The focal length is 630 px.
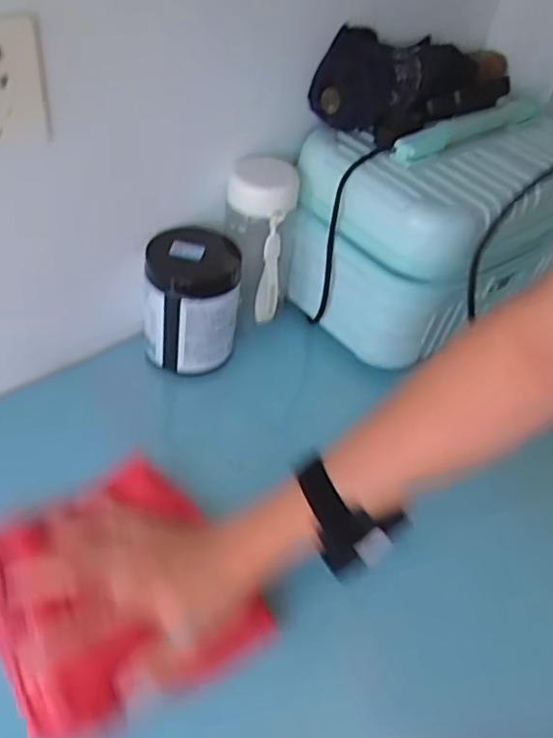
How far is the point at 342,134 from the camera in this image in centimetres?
60.3

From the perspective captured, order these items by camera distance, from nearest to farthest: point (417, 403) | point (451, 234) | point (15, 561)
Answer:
point (417, 403) < point (15, 561) < point (451, 234)

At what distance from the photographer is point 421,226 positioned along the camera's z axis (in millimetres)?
552

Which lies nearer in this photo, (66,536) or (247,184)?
(66,536)

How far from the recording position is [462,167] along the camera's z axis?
59.0 centimetres

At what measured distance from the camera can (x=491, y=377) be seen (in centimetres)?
38.7

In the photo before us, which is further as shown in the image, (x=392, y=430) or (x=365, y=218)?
(x=365, y=218)

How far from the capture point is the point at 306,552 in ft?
1.456

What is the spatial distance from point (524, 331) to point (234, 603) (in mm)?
260

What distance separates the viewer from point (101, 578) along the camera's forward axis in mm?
443

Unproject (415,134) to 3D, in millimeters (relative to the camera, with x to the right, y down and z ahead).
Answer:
(123, -211, 577)

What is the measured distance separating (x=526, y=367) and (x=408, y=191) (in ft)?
0.764

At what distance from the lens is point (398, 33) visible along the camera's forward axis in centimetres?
69.9

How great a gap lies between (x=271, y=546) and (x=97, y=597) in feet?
0.416

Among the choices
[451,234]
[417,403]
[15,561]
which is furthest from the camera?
[451,234]

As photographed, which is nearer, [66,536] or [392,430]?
[392,430]

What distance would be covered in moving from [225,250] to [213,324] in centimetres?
7.0

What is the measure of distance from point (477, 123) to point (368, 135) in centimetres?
10.7

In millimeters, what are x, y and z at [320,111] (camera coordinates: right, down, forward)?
(40, -241, 594)

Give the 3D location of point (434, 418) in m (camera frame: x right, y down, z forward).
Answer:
(0.099, 0.031, 0.405)

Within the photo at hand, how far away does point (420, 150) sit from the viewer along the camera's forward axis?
58.1 centimetres

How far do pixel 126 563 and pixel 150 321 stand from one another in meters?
0.240

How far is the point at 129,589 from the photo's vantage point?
1.426 feet
